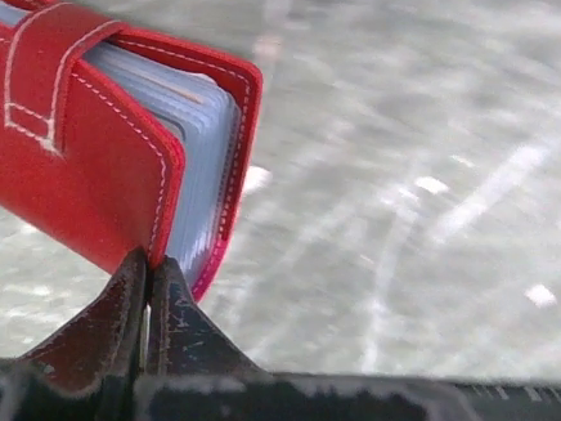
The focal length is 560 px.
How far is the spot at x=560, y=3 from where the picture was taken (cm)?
21.2 centimeters
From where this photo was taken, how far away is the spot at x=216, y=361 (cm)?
7.9 centimeters
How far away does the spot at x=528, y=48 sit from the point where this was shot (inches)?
8.7 inches
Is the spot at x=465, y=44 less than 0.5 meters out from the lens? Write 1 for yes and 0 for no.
1
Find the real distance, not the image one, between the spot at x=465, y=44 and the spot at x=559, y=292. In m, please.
0.163 meters
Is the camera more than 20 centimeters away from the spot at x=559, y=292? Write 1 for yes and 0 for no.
1
